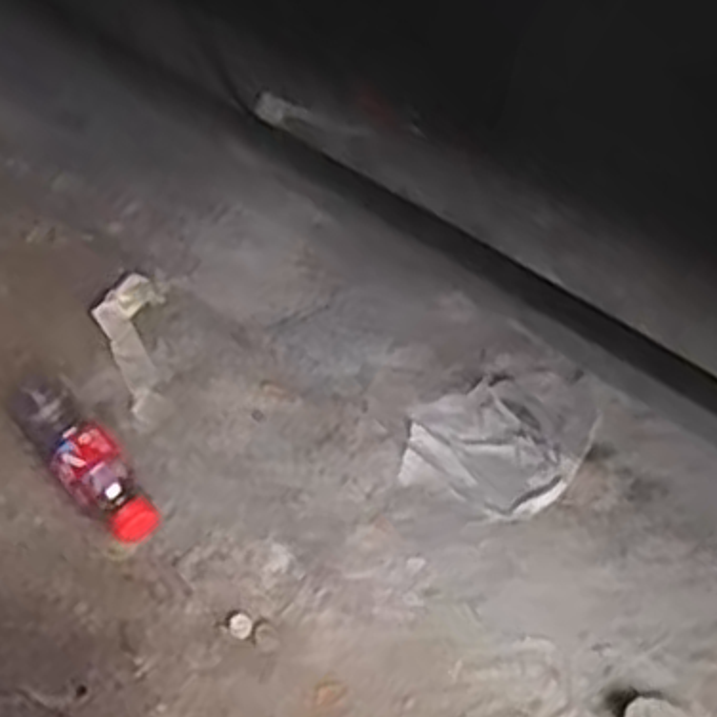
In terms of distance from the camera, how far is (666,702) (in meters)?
0.802

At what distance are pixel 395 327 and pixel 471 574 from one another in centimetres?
20.7

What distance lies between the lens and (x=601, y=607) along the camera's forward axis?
2.791 feet

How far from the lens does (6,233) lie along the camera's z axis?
1035 mm

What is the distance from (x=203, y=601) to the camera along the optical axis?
0.851 m

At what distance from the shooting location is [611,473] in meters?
0.901

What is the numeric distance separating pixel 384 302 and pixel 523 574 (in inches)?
9.42

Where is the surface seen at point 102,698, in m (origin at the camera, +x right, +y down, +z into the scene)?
(-0.169, 0.225, 0.808)

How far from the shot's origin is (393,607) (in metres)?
0.849

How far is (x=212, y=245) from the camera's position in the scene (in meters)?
1.023

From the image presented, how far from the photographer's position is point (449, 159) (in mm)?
967

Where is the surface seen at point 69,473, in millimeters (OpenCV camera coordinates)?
(-206, 82, 882)

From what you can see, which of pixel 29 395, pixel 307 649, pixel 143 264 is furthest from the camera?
pixel 143 264

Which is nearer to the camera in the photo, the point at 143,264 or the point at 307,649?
the point at 307,649

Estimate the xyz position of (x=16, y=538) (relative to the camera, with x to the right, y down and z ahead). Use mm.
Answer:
(-245, 129, 878)

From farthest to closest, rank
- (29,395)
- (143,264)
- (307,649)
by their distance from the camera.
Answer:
1. (143,264)
2. (29,395)
3. (307,649)

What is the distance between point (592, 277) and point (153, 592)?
15.12 inches

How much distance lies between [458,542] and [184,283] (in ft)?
1.015

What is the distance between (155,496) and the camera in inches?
35.05

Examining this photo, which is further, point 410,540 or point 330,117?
point 330,117

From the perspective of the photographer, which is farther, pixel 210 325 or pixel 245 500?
pixel 210 325

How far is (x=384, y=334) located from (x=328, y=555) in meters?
0.183

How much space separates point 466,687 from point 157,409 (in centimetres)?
31.3
